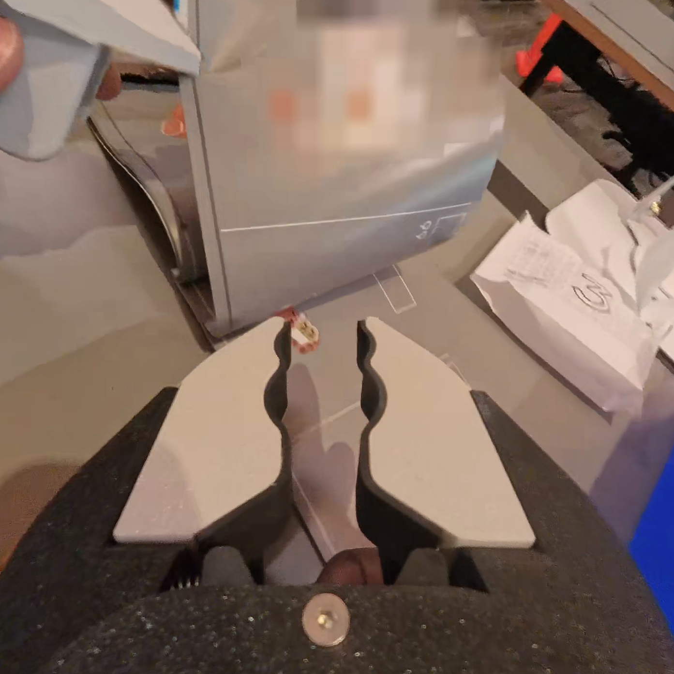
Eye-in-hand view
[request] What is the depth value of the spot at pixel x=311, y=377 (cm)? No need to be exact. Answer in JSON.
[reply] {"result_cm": 19}
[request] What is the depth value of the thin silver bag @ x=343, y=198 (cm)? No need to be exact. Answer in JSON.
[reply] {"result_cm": 16}
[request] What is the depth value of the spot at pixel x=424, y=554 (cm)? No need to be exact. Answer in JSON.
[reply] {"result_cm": 6}
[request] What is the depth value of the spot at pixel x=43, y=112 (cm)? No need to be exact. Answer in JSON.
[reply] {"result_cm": 12}
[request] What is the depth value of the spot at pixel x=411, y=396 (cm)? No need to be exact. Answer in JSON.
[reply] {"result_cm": 9}
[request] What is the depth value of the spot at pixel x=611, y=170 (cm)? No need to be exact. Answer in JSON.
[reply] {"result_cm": 207}
